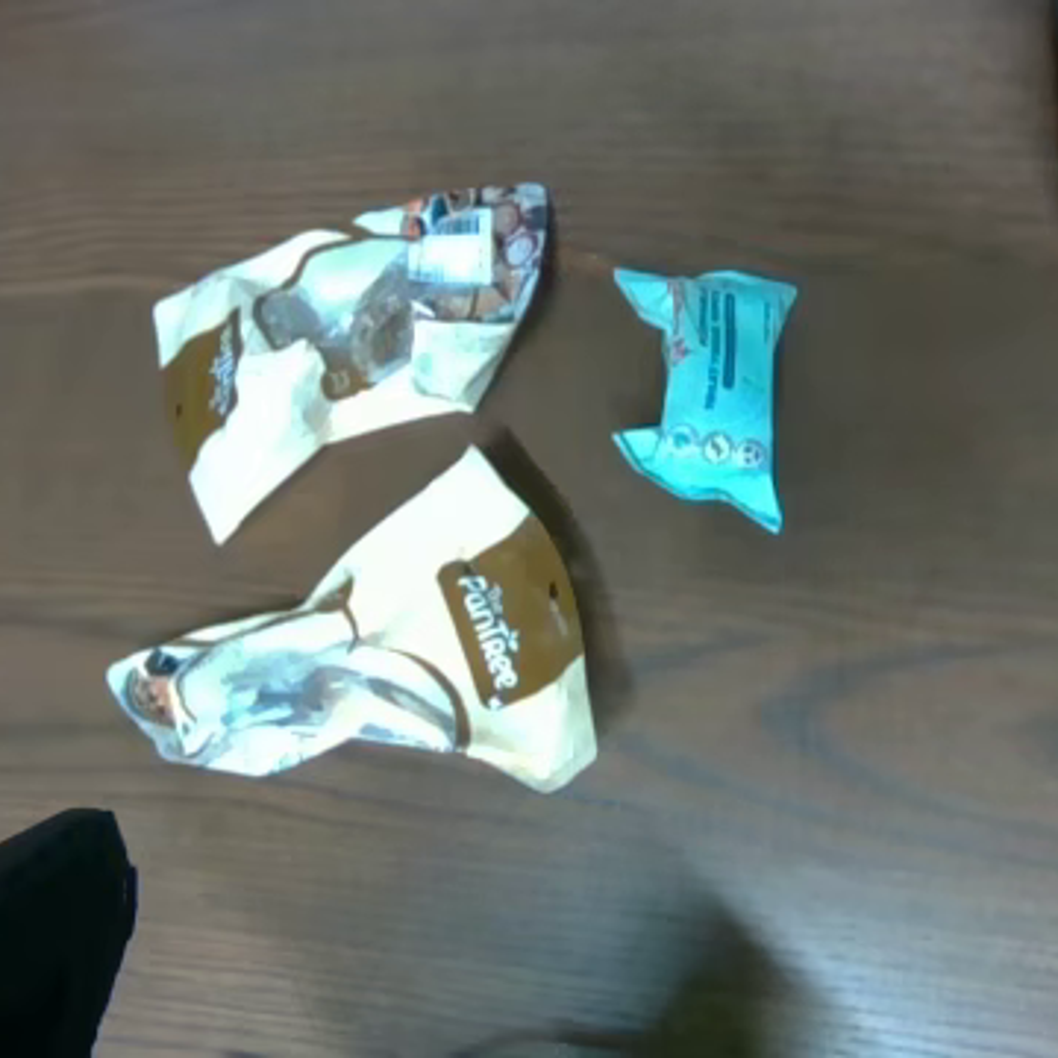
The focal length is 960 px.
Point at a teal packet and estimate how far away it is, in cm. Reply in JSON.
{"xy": [700, 454], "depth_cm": 40.4}
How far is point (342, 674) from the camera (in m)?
0.42
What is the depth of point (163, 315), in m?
0.53
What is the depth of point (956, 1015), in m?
0.38
